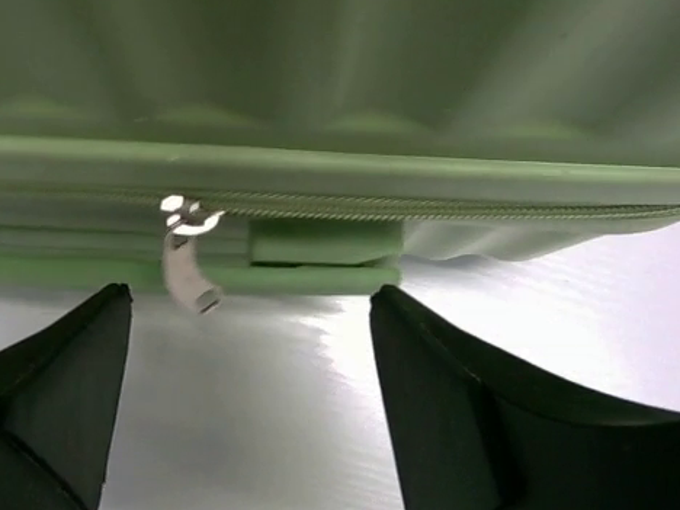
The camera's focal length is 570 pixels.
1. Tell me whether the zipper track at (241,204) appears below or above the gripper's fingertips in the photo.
Above
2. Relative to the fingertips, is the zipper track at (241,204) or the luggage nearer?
The zipper track
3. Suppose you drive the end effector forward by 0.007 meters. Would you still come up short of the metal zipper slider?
Yes
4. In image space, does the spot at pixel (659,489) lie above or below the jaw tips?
Below
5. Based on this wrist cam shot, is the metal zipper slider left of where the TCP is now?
Yes
